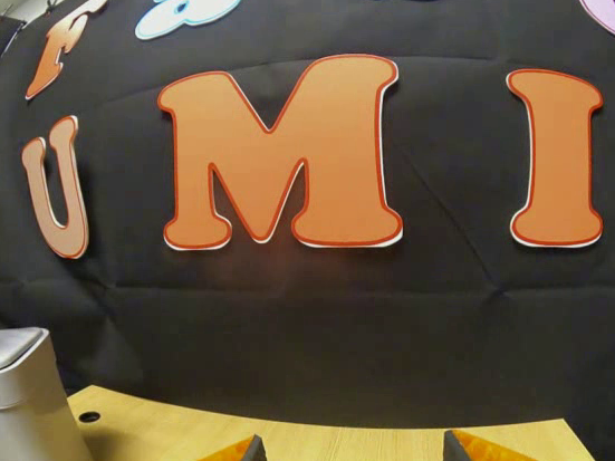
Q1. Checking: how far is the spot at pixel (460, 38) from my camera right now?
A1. 42.3 cm.

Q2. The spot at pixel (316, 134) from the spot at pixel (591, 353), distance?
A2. 58.2 cm.

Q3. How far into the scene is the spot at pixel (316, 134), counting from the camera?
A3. 46.9 cm.

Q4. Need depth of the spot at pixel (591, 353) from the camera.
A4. 41.7 cm.

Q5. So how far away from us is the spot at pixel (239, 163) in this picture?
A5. 49.9 cm.

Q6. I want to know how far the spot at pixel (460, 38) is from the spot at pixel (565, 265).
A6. 40.8 cm.

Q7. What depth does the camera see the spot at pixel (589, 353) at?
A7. 41.7 cm.

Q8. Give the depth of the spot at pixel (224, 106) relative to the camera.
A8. 50.0 cm.

